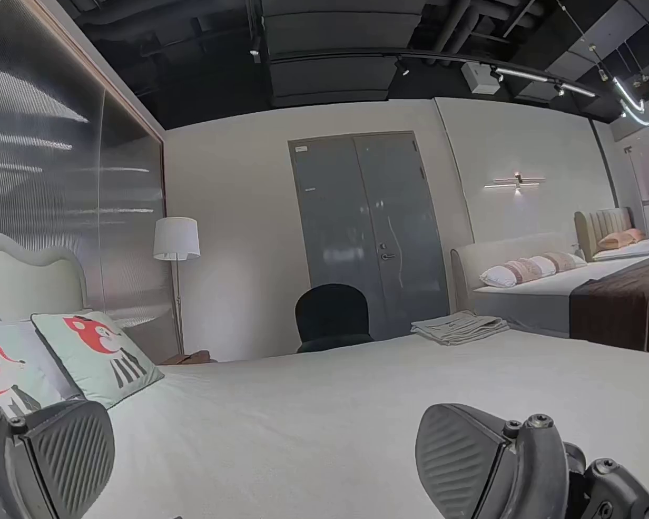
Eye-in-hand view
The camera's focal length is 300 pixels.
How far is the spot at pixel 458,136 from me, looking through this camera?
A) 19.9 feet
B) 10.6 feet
B
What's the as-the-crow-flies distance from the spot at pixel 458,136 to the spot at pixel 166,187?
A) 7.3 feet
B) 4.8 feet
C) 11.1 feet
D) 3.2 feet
C
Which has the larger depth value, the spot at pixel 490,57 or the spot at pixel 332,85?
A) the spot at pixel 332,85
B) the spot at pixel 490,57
B
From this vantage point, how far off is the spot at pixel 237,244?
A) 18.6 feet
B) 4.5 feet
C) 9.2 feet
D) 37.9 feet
C
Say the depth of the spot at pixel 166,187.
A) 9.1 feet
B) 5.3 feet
A
